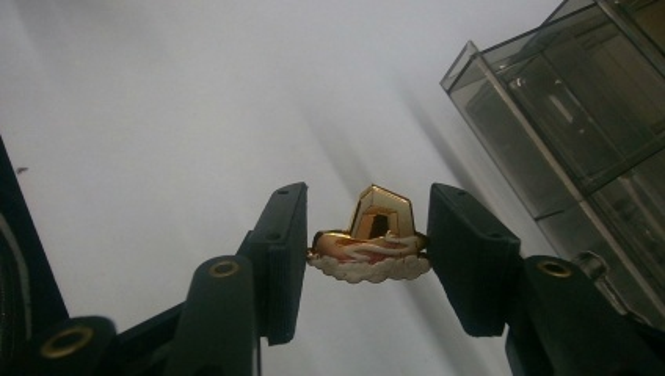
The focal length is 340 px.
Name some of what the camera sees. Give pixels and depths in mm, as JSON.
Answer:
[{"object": "white table", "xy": [157, 118], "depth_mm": 208}, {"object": "small gold ornament", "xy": [375, 235], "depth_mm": 97}, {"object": "organizer box", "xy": [573, 133], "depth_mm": 189}]

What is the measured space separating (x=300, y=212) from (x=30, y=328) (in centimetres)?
16.9

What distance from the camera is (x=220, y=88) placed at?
0.729 ft

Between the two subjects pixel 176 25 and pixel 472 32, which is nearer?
pixel 176 25

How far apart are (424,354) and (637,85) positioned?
16.9cm

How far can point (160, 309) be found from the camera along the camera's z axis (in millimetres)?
175

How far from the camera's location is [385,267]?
92 millimetres

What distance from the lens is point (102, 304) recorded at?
0.171m

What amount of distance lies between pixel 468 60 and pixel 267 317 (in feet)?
0.426

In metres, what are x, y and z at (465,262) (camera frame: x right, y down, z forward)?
(0.030, 0.017, 0.077)

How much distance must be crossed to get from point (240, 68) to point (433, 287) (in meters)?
0.188

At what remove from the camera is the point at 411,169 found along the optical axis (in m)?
0.225

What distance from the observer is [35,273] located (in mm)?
172

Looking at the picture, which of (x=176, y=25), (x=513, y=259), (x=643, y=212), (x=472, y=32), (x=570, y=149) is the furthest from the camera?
(x=472, y=32)

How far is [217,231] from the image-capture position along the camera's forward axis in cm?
19.2

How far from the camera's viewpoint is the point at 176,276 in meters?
0.181

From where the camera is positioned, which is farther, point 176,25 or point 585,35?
point 176,25

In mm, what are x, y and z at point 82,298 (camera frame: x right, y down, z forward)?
(-126, 56, 170)
